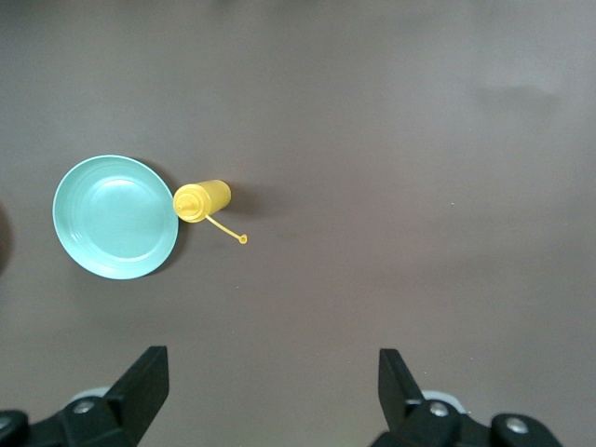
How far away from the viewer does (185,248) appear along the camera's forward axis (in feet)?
1.959

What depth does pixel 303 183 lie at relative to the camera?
576 millimetres

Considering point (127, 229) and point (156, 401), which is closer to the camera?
point (156, 401)

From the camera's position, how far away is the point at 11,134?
1.857 feet

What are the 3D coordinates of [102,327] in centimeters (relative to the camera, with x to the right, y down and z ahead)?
(-34.5, 17.9, 62.5)

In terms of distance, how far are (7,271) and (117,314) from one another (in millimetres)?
198

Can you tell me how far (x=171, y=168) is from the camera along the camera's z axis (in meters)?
0.573

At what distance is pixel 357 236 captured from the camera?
592 millimetres

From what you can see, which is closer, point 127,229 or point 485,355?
point 127,229

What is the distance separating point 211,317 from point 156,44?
0.444 meters

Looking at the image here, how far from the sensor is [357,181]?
0.575 metres

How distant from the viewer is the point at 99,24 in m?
0.535

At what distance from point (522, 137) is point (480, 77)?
116 millimetres

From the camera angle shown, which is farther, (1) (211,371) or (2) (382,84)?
(1) (211,371)

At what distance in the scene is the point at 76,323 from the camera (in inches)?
24.58

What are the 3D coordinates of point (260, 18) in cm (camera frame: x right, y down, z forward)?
(-6.0, -30.8, 53.2)

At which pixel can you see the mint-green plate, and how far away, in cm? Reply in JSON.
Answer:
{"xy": [114, 216], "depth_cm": 58.3}

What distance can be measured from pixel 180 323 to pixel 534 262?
2.000 ft
